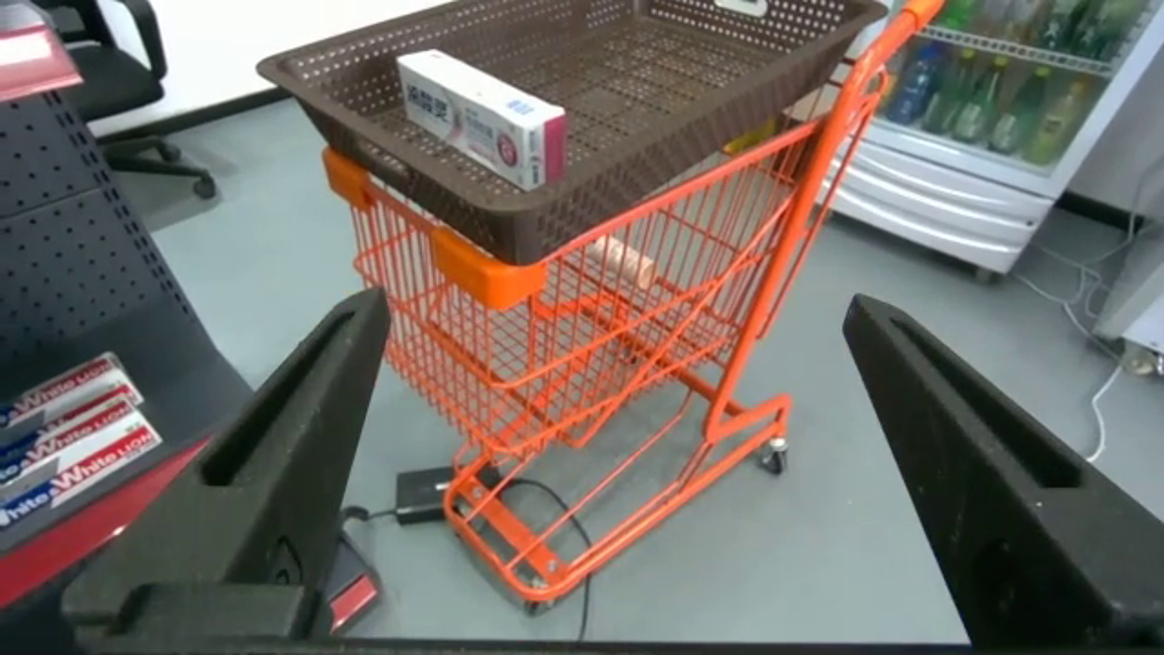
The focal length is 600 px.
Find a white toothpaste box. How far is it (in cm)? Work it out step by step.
Location: (499, 124)
Endpoints: (464, 152), (497, 81)
Size in the image = √((497 - 464)² + (152 - 81)²) = 78 px
Physical size ≈ 6.4 cm
Depth = focal length × physical size / size in the image = 600 × 6.4 / 78 = 49.2 cm
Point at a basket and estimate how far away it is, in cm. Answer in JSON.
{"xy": [668, 73], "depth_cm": 63.1}
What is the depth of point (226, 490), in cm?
7.6
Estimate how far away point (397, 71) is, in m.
0.57
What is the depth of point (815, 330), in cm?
153.8
